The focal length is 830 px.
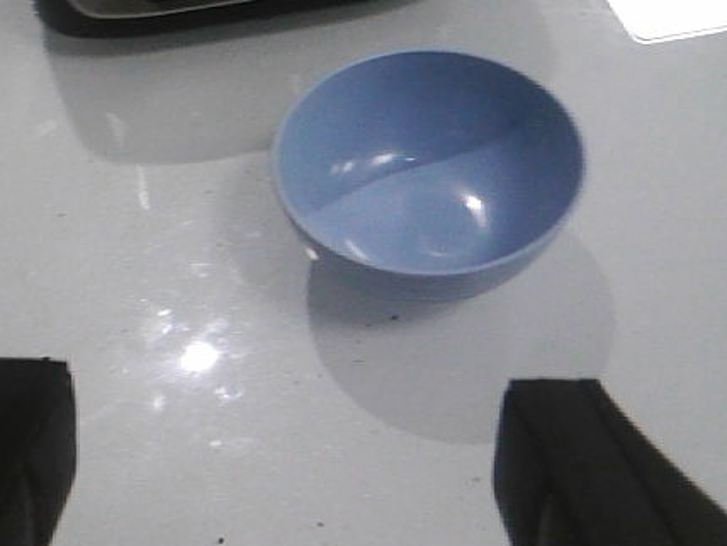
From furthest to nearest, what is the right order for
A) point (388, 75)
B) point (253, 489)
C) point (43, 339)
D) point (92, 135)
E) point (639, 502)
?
1. point (92, 135)
2. point (388, 75)
3. point (43, 339)
4. point (253, 489)
5. point (639, 502)

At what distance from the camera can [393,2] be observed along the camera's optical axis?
0.514 metres

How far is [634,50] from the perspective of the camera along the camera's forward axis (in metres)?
0.485

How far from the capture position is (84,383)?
0.359 metres

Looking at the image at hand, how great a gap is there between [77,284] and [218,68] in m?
0.163

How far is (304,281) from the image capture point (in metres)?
0.392

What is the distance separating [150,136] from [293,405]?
0.183 metres

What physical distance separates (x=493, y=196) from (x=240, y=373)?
0.490 feet

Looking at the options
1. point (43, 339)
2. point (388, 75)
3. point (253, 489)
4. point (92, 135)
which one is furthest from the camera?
point (92, 135)

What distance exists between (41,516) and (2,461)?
1.3 centimetres

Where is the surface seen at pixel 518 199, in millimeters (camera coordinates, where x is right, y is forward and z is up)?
(72, 395, 34)

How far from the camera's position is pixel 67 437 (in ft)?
0.348

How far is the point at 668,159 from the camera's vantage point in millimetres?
435

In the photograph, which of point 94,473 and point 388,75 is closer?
point 94,473

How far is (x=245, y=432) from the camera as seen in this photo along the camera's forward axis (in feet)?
1.137

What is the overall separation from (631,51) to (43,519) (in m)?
0.457

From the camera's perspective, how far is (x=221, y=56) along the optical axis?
0.486 meters

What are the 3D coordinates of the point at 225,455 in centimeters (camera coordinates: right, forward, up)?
(-5.7, 34.1, -7.4)

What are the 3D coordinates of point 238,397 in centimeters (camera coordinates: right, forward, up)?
(-5.3, 35.6, -5.3)

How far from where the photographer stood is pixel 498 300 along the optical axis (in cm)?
38.6

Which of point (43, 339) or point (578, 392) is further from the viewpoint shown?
point (43, 339)

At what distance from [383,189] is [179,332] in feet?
0.405

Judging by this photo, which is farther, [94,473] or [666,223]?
[666,223]
